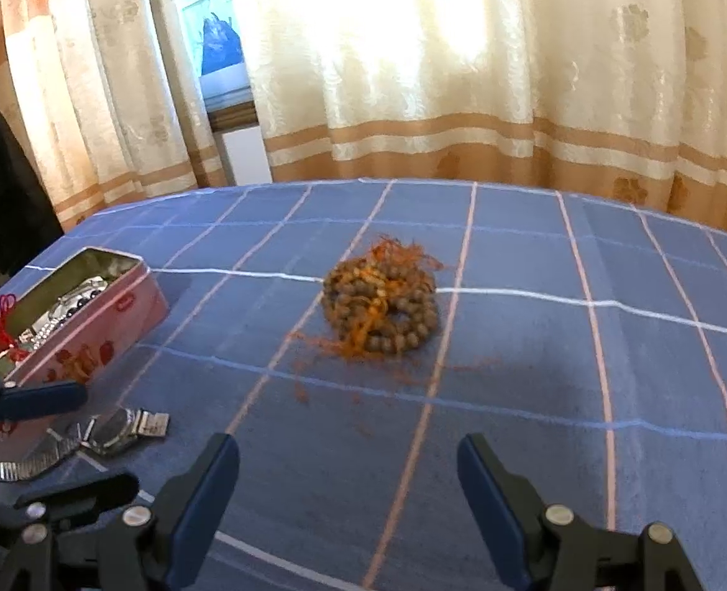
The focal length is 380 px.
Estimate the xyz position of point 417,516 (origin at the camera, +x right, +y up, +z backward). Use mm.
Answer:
(22, -84, -129)

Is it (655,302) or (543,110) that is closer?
(655,302)

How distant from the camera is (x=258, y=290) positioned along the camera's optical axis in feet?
0.901

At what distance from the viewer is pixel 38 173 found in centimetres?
88.6

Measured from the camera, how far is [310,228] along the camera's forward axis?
1.143 ft

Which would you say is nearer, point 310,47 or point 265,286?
point 265,286

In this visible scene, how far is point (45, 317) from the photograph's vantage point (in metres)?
0.285

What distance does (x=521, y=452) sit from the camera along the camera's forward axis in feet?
0.474

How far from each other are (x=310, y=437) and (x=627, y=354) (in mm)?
180

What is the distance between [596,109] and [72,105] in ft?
4.214

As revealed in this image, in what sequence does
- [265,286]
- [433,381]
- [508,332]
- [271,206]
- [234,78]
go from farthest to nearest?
[234,78], [271,206], [265,286], [508,332], [433,381]

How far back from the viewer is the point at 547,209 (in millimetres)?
328

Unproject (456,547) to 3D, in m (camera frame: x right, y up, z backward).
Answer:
(0.036, -0.091, -0.115)

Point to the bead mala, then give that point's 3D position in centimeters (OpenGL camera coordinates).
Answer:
(383, 309), at (1.1, -0.8, -20.9)

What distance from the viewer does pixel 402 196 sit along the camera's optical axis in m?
0.378

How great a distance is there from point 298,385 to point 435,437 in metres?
0.077

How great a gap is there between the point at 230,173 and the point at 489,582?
1032mm

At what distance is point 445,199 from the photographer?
14.19 inches
